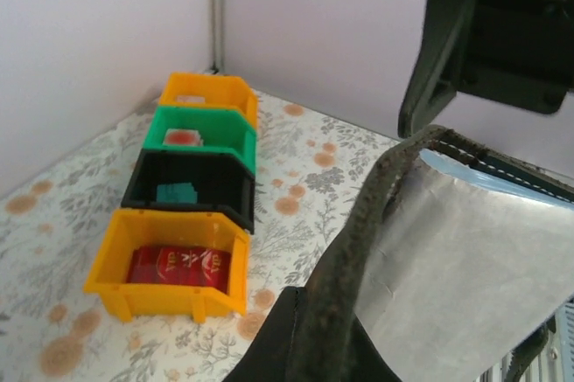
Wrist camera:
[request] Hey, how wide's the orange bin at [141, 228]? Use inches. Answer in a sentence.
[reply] The width of the orange bin at [141, 228] is 5.0 in.
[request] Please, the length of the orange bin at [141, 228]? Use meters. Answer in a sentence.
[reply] The longest visible dimension of the orange bin at [141, 228] is 0.180 m.
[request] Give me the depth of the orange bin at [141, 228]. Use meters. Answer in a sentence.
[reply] Along the camera's viewing axis, the orange bin at [141, 228] is 0.510 m out.
